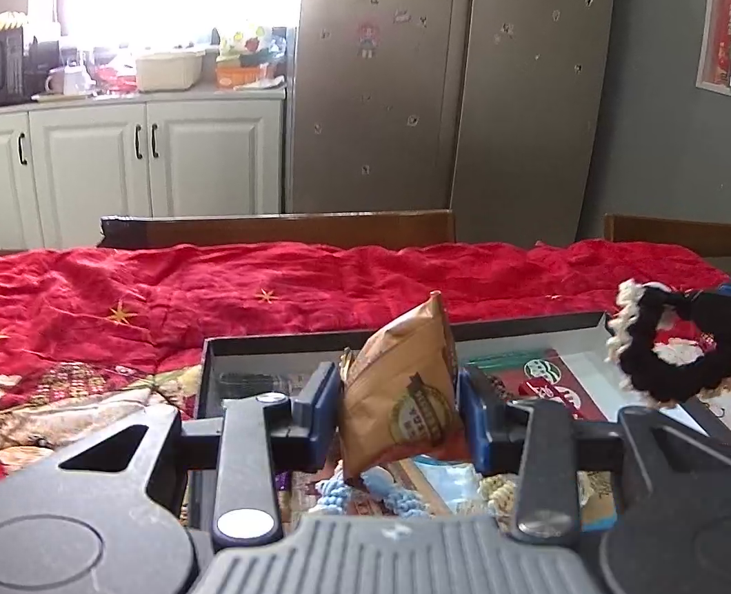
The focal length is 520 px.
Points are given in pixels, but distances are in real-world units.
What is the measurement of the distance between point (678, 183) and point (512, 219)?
1.697ft

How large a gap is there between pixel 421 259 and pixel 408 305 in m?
0.085

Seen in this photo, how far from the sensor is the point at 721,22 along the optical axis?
0.922 meters

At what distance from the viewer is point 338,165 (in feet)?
4.384

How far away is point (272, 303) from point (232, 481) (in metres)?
0.376

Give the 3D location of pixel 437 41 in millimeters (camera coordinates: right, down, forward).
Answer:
(182, -664, 1210)

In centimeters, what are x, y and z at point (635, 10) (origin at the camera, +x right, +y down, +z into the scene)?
(80.8, -85.1, 121.2)

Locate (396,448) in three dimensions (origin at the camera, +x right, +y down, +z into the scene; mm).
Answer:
(7, 39, 128)

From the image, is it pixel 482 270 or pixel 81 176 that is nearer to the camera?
pixel 482 270

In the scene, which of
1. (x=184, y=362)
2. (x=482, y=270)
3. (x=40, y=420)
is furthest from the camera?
(x=482, y=270)

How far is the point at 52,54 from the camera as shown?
4.937ft

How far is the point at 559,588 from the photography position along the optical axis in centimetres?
4.9

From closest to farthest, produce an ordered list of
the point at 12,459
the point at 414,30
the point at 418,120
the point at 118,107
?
the point at 12,459, the point at 414,30, the point at 418,120, the point at 118,107

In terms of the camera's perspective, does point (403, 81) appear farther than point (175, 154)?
No

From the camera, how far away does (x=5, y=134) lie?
1398 mm

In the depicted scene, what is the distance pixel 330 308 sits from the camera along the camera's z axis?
45.4 cm

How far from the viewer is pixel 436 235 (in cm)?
64.7

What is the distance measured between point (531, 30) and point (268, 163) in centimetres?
93.1

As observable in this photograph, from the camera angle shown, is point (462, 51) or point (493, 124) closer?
point (462, 51)

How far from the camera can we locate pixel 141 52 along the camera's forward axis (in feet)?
4.882

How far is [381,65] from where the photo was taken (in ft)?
3.999

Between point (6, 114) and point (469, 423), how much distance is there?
1.887 m

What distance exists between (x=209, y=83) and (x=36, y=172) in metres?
0.702
